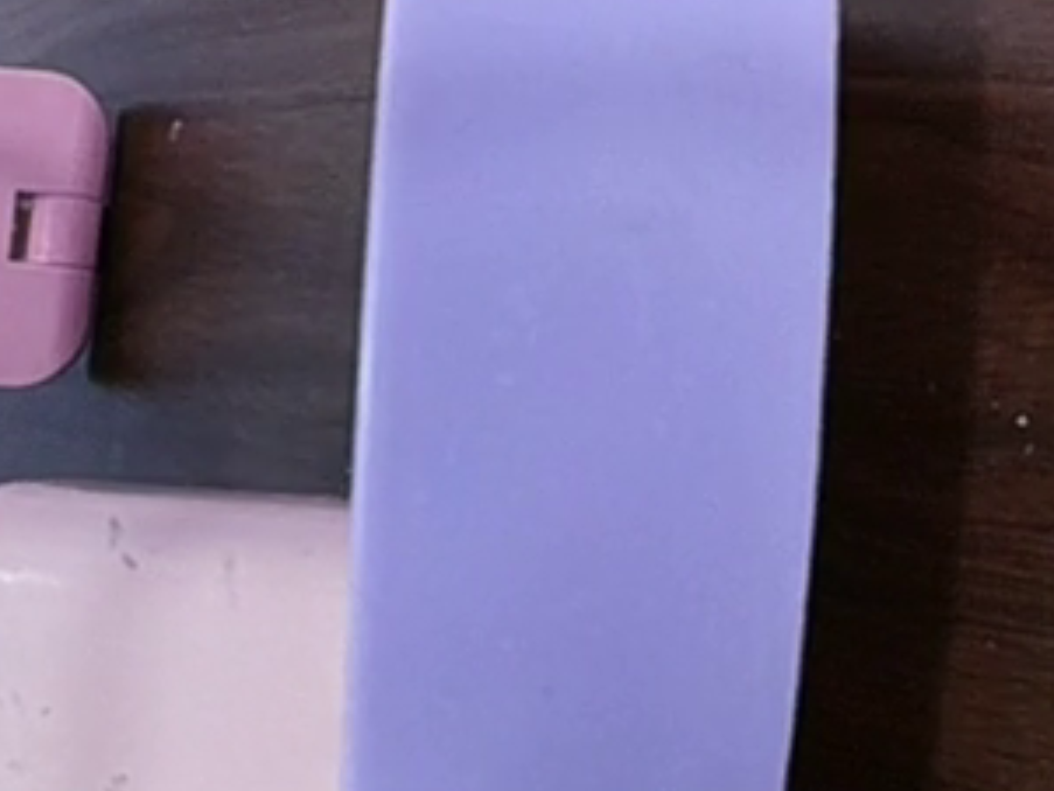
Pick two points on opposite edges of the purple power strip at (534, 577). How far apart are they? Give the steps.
Real size ≈ 3.0 cm
Endpoints: (356, 568), (804, 593)
Size in the image = √((804 − 356)² + (593 − 568)²) = 449 px
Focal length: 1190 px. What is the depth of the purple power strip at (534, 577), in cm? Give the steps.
Distance from the camera = focal length × real size ÷ size in the image = 1190 × 3.0 ÷ 449 = 8.0 cm
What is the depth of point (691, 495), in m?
0.076
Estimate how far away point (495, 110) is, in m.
0.076
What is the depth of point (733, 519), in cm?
7.6
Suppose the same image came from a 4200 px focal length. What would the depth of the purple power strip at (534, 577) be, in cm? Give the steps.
Distance from the camera = focal length × real size ÷ size in the image = 4200 × 3.0 ÷ 449 = 28.1 cm
